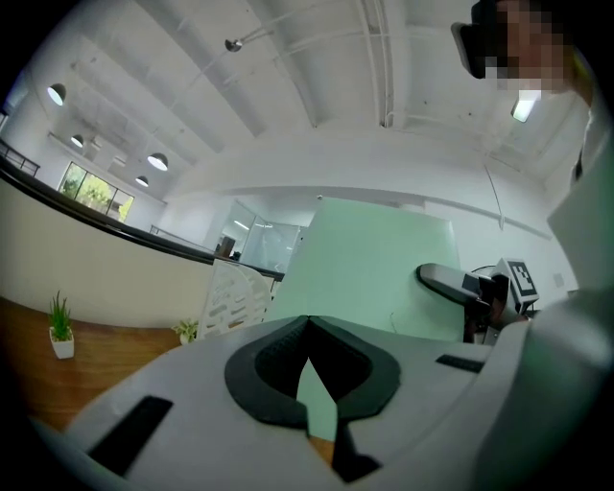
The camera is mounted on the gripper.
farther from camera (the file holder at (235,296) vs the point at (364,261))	the file holder at (235,296)
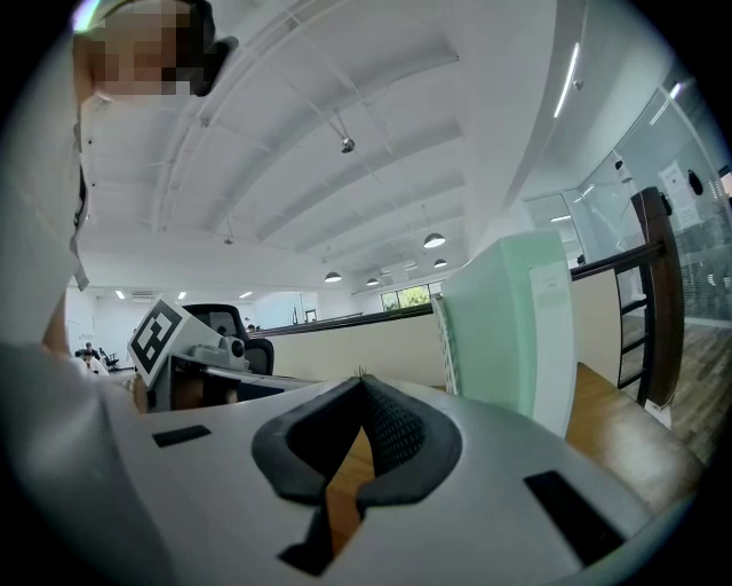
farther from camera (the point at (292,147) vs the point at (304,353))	the point at (292,147)
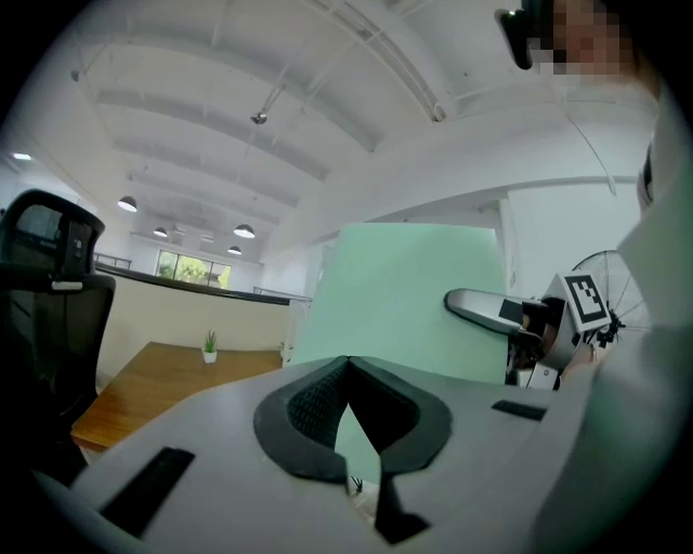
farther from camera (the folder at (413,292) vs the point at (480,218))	the point at (480,218)
